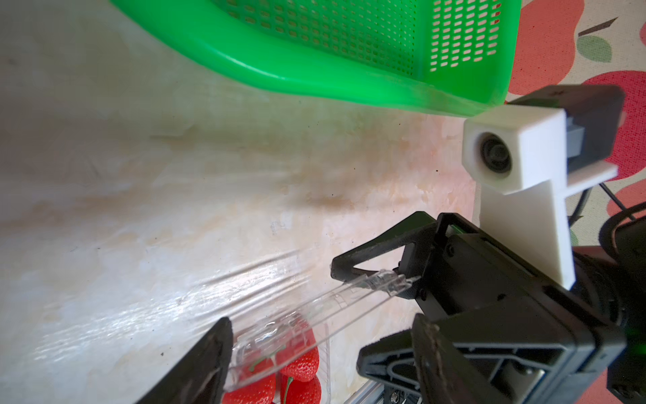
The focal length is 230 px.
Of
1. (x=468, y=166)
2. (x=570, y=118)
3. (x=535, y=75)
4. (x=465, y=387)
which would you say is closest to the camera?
(x=465, y=387)

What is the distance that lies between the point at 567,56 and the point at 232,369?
0.730 meters

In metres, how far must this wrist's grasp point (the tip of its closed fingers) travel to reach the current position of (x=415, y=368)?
0.048

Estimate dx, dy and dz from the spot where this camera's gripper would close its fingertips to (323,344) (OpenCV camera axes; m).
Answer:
(0.005, 0.102, 0.156)

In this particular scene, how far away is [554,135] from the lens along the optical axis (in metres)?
0.082

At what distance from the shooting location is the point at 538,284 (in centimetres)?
10.1

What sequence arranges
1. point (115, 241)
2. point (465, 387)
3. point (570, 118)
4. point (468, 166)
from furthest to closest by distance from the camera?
1. point (115, 241)
2. point (468, 166)
3. point (570, 118)
4. point (465, 387)

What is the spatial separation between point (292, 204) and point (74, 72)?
0.487 ft

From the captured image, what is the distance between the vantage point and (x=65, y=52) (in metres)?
0.109

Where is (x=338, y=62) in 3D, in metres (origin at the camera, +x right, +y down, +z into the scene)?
(0.009, -0.056, 0.100)

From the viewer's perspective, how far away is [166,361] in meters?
0.153

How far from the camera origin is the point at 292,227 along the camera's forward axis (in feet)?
0.677

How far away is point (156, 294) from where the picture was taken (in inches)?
5.71

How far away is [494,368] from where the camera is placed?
9.1 cm

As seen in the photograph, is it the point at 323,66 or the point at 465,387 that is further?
the point at 323,66

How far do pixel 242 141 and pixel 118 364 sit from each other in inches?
5.99

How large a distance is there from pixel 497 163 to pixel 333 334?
0.236m

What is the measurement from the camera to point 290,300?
215mm

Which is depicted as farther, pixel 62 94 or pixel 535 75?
pixel 535 75

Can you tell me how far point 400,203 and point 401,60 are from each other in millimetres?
172

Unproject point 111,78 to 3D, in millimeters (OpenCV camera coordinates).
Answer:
(-111, -60, 121)

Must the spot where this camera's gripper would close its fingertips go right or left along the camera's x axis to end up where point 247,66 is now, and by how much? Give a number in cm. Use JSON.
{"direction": "left", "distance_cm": 2.5}

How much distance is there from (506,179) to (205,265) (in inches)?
7.11

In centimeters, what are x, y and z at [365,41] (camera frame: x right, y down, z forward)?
(4.8, -15.2, 23.3)

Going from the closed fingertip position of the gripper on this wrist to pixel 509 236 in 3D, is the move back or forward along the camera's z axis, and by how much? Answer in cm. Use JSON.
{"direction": "forward", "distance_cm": 2.5}

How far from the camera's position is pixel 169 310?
0.494 ft

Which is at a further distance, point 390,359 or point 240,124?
point 240,124
